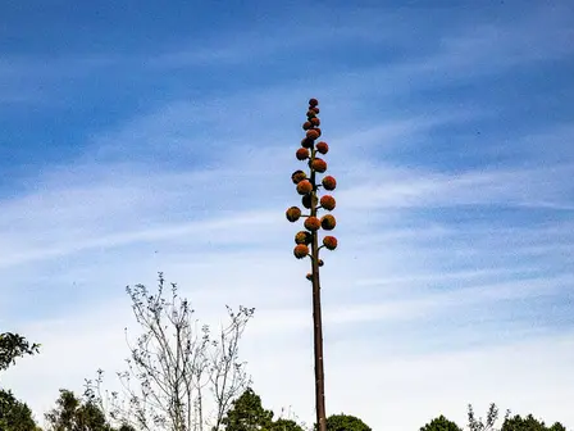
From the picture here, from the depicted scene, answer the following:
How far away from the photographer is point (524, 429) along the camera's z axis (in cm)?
7279

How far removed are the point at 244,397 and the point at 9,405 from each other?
2110 centimetres

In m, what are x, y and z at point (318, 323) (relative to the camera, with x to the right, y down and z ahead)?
(0.55, 1.89, 13.76)

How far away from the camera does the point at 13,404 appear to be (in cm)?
3092

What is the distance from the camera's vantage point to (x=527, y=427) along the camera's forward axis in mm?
73034

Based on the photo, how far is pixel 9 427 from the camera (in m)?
30.0

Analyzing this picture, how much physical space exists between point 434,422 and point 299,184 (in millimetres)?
50255

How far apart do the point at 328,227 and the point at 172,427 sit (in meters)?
10.4

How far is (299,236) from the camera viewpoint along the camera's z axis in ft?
45.7

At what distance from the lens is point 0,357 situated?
29497 millimetres

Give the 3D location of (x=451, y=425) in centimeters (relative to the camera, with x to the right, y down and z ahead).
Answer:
(1257, 1598, 6004)

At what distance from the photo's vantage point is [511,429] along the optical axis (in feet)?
238

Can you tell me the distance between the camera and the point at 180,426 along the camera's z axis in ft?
70.2

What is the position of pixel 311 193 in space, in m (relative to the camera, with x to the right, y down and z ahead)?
(0.45, -0.40, 14.15)

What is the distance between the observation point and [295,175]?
1437 cm
